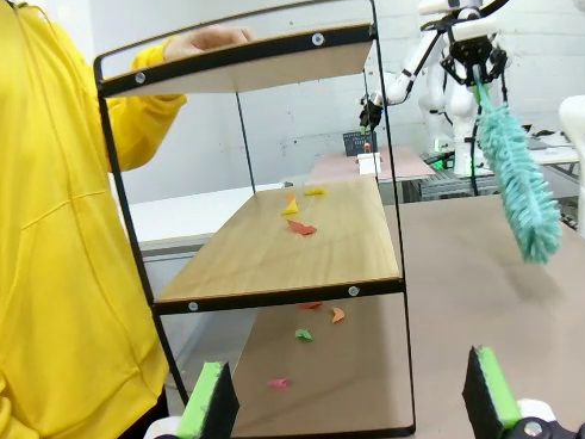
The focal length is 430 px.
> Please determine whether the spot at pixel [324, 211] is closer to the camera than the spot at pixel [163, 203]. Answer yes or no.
yes
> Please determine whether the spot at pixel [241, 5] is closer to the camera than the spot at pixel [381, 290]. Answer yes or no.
no
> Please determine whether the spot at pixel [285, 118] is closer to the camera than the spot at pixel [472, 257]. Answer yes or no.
no
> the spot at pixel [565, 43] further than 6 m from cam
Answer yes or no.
no
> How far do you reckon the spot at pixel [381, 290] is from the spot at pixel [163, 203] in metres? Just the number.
1.53
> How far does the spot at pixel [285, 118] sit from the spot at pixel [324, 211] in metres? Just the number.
3.13
